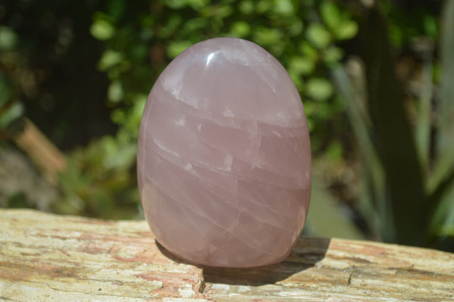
What's the z-distance of the rose quartz standing free form from the camera? Measure in mm. roughly 353 millimeters
what is distance between the rose quartz standing free form at pixel (x=225, y=156) and the spot at (x=240, y=248)
Measure in mm. roughly 48 millimeters
How far away does the spot at (x=166, y=179) sit from the point where this was shot? Measure in mm. roughly 362 millimeters
How far are the spot at (x=166, y=179) and the spot at (x=233, y=126) from each other? Measure in mm. roughly 43 millimeters
How far away from the viewer does the spot at (x=233, y=126) sit? Measure in mm. roughly 352 millimeters
